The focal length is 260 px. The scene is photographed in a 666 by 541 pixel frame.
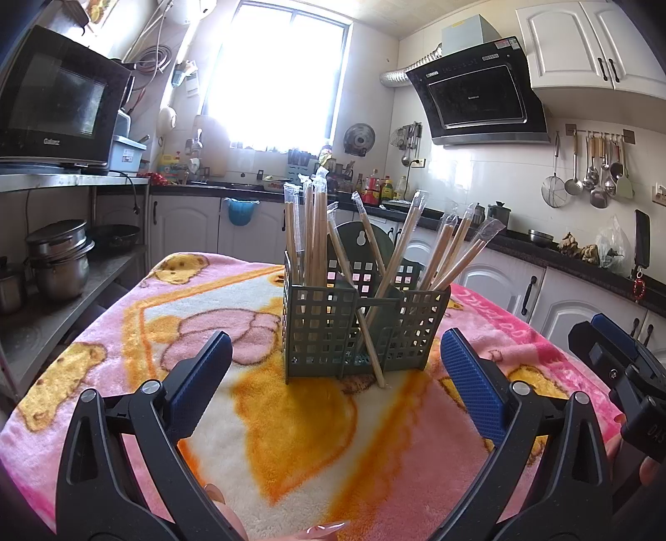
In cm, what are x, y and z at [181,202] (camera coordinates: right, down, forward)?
(-81.1, -33.6, 118.2)

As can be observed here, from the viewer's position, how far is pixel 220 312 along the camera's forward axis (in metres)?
0.358

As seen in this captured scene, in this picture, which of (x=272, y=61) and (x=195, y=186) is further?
(x=272, y=61)

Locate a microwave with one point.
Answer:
(54, 104)

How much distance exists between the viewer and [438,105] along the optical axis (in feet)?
4.507

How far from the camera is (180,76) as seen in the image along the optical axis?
47.02 inches

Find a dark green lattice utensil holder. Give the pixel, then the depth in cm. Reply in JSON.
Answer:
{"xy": [347, 327], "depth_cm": 24.6}

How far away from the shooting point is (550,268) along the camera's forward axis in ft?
1.847

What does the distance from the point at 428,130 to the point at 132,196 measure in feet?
6.859

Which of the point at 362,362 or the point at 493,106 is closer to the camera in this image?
the point at 362,362

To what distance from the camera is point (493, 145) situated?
1220 millimetres

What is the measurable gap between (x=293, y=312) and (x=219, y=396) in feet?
0.362

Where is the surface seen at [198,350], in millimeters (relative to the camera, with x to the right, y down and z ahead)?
(-157, 100, 260)

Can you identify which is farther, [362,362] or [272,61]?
[272,61]

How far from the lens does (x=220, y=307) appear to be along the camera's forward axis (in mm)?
373

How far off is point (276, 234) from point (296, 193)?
121.2 centimetres

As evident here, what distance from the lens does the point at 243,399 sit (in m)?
0.205

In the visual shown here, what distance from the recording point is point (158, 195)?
111.3 cm

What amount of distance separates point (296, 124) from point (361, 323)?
208.2 centimetres
